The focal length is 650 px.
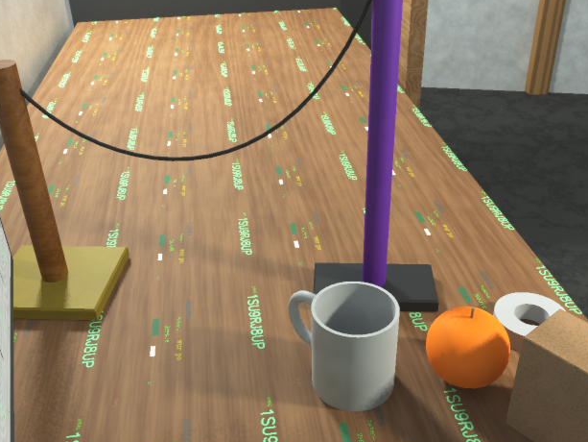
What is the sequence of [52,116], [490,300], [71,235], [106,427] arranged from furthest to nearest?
[71,235]
[490,300]
[52,116]
[106,427]

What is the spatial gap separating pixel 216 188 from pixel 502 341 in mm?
468

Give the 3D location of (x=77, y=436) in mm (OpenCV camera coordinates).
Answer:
(-176, 175, 524)

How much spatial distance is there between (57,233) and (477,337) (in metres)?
0.424

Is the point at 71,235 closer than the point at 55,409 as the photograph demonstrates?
No

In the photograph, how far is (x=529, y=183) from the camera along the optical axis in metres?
2.201

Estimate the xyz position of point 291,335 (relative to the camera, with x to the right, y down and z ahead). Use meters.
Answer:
(-0.003, 0.110, 0.622)

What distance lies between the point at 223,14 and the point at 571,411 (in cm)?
146.4

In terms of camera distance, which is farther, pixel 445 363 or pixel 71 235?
pixel 71 235

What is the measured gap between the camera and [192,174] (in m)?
0.919

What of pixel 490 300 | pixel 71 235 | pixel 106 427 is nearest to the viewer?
pixel 106 427

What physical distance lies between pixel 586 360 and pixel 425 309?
0.668 ft

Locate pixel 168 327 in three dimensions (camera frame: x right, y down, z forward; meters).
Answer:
(-0.124, 0.105, 0.637)

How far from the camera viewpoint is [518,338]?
591 mm

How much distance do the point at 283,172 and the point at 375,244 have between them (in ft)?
1.030

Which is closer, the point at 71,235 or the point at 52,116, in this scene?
the point at 52,116

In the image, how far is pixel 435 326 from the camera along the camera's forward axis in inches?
21.68

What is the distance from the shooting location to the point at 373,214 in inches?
24.22

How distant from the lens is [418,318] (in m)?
0.639

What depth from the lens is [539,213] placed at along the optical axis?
6.651 feet

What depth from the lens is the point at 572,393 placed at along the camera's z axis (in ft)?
1.514

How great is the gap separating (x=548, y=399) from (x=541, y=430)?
34 mm

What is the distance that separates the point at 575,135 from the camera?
8.265ft
